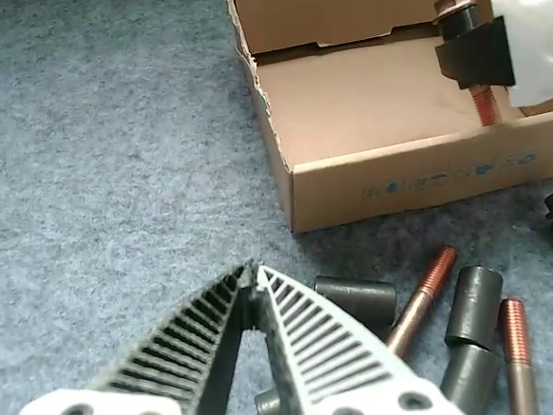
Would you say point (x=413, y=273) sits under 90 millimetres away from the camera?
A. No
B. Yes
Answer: A. No
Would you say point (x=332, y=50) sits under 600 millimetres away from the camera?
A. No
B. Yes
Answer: B. Yes
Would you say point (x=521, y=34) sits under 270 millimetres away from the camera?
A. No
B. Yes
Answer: B. Yes
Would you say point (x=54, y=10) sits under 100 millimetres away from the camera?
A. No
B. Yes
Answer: A. No
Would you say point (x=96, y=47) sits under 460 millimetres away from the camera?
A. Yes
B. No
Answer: A. Yes
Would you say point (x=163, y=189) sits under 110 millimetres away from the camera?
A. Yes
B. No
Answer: B. No
